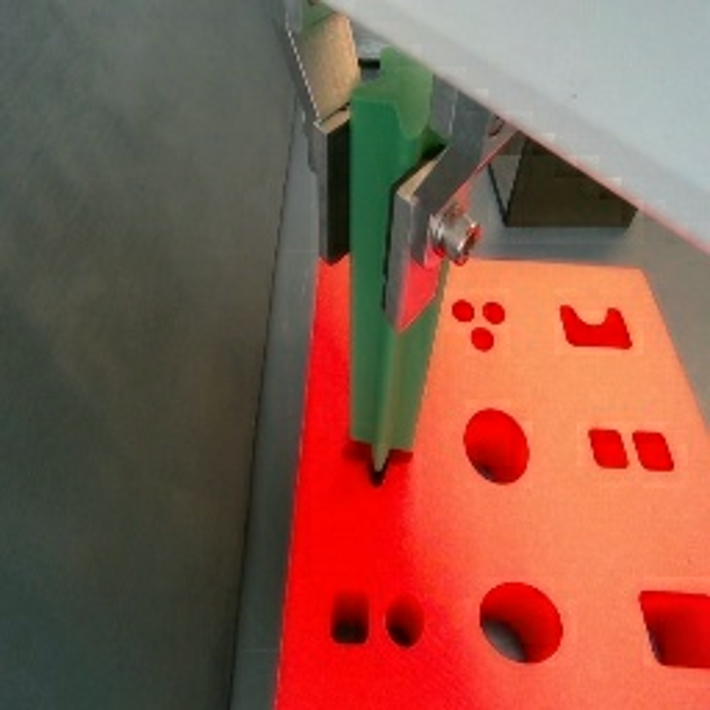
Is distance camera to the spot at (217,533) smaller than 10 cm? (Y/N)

N.

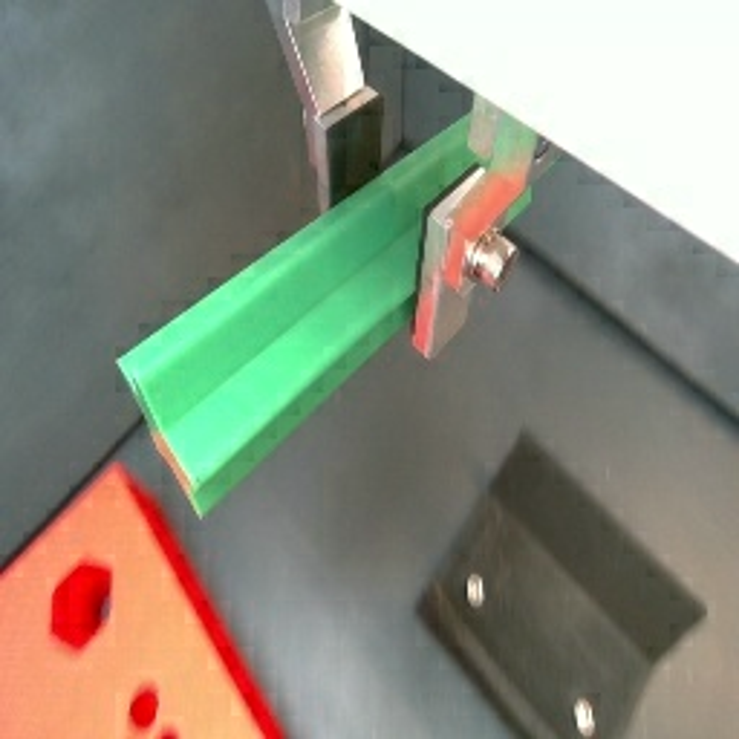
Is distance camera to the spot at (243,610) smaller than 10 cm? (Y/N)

N.

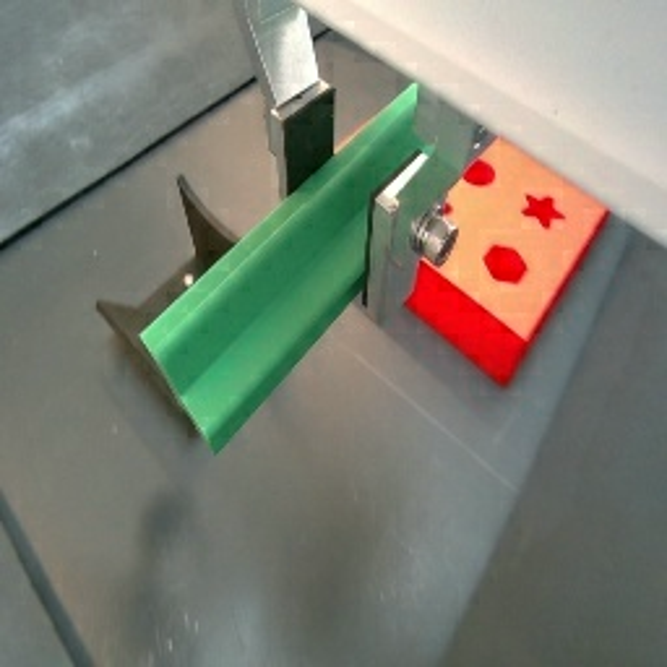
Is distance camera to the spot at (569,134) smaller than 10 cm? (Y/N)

Y.

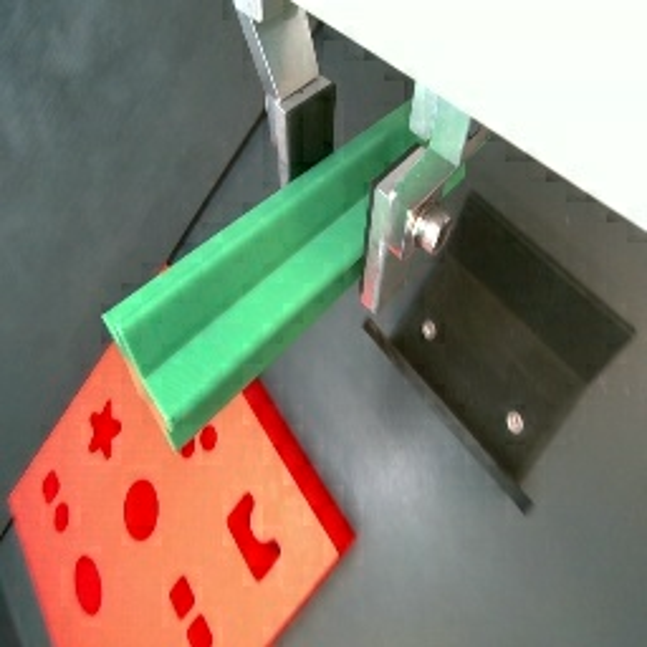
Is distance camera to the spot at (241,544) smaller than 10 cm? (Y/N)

N.

